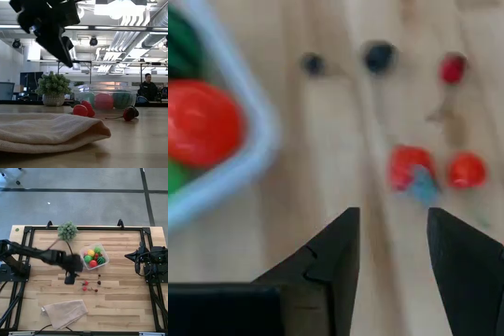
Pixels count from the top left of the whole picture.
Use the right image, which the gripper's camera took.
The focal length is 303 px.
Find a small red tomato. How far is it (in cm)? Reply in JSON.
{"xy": [468, 170], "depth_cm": 20.6}
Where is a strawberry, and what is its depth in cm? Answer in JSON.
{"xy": [409, 168], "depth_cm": 20.0}
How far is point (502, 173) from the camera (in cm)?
22.4
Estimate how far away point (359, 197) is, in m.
0.217
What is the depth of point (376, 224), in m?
0.213
